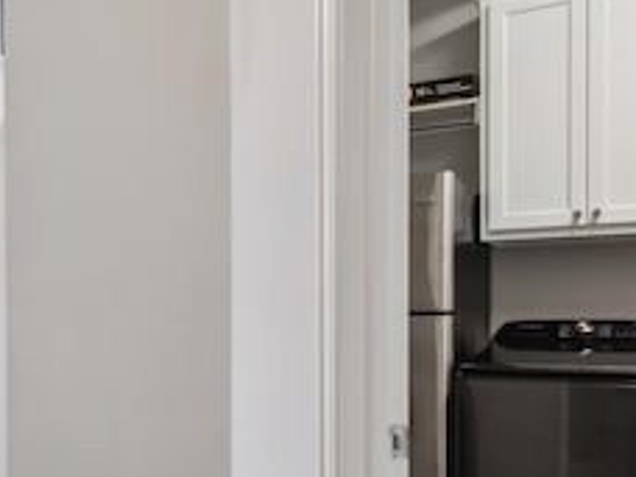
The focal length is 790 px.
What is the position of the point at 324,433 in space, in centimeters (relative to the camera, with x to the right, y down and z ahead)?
(0, 34, 137)

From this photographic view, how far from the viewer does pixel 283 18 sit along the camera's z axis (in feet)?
5.39

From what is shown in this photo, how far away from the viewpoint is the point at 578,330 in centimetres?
313

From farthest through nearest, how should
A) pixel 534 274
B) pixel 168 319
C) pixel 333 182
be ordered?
pixel 534 274
pixel 168 319
pixel 333 182

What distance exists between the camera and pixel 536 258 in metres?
3.31

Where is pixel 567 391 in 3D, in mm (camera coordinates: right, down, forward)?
(754, 490, 2587)

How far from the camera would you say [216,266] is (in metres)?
1.92

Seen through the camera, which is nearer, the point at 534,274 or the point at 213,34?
the point at 213,34

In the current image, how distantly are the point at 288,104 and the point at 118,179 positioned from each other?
660 millimetres

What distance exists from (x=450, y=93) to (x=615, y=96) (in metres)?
0.59

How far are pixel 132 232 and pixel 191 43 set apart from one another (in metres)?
0.49

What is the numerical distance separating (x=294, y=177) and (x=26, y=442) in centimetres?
117

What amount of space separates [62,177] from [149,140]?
0.30 metres

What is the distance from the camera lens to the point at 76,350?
6.77 feet

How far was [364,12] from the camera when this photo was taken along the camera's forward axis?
4.76 ft

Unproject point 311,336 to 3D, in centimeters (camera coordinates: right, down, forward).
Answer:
(-2, 18, 145)

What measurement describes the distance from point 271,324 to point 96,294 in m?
0.64

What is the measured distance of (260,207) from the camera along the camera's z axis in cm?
173

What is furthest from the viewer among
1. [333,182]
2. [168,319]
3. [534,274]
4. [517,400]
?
[534,274]

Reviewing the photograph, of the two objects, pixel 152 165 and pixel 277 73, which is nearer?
pixel 277 73

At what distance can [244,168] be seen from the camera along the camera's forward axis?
185 cm

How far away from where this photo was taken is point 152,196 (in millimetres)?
2006
